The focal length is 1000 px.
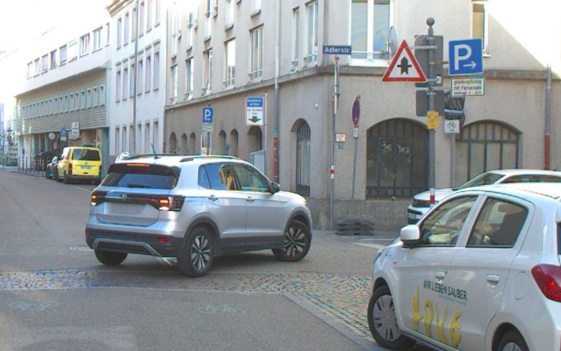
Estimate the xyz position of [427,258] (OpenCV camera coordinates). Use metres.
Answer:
(1.18, 0.64, 8.28)

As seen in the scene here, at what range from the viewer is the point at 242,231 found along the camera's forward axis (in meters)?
14.2

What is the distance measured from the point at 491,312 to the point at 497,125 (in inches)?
719

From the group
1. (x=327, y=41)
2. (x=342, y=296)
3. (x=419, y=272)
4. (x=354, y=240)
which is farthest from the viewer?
(x=327, y=41)

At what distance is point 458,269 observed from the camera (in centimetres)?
761

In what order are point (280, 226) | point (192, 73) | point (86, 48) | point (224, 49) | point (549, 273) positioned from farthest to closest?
point (86, 48) > point (192, 73) > point (224, 49) > point (280, 226) > point (549, 273)

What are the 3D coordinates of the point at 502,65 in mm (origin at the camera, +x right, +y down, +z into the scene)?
(5289, -2516, 24694)

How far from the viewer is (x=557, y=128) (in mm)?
25079

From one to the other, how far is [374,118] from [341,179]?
5.25 feet

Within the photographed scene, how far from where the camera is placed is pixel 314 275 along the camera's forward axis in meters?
14.0

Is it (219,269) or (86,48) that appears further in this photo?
(86,48)

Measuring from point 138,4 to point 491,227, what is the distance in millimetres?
45768

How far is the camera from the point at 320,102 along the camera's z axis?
2415 cm

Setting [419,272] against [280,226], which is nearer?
[419,272]

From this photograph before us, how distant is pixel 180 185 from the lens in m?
13.3

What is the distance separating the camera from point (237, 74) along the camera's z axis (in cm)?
3197

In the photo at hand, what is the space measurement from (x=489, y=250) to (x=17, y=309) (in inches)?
200

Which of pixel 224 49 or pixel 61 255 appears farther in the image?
pixel 224 49

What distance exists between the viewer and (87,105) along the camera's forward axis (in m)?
63.9

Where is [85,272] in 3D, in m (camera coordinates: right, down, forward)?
(-2.63, 1.25, 13.36)

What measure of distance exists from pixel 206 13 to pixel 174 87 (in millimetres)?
7297

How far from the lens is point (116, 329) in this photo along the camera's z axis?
352 inches

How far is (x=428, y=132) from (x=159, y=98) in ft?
78.4
